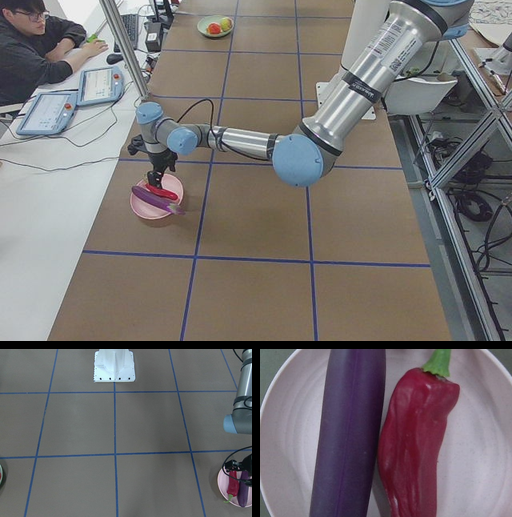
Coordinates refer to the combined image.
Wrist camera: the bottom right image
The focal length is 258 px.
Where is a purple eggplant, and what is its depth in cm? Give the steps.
Pixel: (349, 428)
Edge pixels: (321, 415), (380, 423)
Apparent size = √((380 - 321)² + (423 - 415)²) = 60 px
True size ≈ 3.9 cm
Distance from the camera = focal length × true size / apparent size = 258 × 3.9 / 60 = 16.8 cm
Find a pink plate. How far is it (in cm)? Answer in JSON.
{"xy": [485, 457], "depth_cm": 19.6}
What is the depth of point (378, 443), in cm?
17.4
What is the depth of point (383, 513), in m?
0.214
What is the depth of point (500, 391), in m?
0.179
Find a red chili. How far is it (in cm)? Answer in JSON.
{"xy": [416, 440], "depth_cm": 16.4}
